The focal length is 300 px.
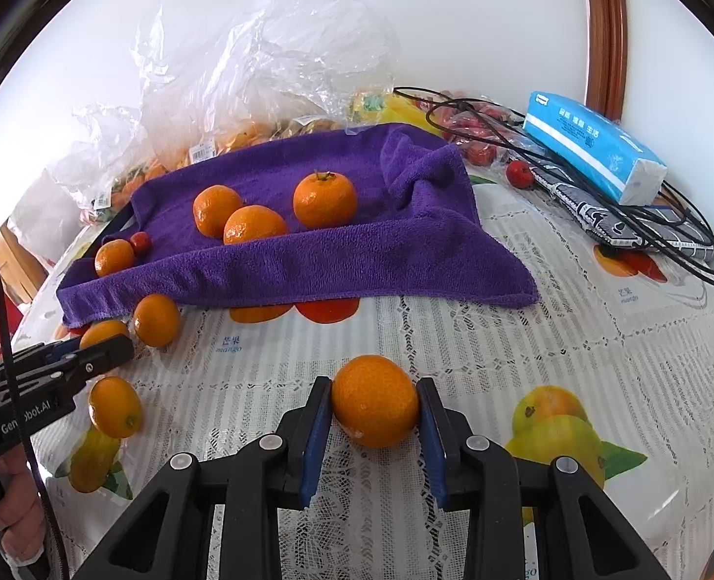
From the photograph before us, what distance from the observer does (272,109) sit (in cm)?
33.5

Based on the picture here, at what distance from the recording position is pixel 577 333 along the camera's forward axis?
12.9 cm

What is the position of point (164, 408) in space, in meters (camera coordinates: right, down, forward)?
(-0.107, 0.062, 0.131)

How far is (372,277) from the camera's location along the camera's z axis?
15.9 cm

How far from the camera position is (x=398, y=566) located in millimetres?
71

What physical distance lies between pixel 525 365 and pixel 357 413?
3.37 inches

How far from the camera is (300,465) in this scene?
0.068 metres

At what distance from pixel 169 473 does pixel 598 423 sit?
16.5 centimetres

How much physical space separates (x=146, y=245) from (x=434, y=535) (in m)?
0.302

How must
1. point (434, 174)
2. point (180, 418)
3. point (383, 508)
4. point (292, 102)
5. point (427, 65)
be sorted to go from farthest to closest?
point (427, 65) → point (292, 102) → point (434, 174) → point (180, 418) → point (383, 508)

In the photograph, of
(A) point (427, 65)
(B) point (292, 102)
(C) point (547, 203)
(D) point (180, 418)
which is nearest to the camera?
(D) point (180, 418)

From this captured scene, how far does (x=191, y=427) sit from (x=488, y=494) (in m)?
0.135

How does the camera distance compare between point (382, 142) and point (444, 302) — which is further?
point (382, 142)

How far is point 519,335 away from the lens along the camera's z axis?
13.6 cm

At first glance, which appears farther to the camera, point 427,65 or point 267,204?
point 427,65

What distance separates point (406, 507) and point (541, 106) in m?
0.370

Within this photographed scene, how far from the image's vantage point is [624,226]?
0.159m

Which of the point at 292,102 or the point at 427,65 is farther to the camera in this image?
the point at 427,65

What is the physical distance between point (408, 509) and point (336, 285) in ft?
0.378

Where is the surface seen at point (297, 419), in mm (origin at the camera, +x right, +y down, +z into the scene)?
(-19, 41, 89)

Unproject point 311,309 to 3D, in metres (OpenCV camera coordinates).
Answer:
(-0.025, 0.011, 0.167)

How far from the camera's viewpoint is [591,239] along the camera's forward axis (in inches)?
6.74

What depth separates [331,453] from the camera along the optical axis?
11.0 cm
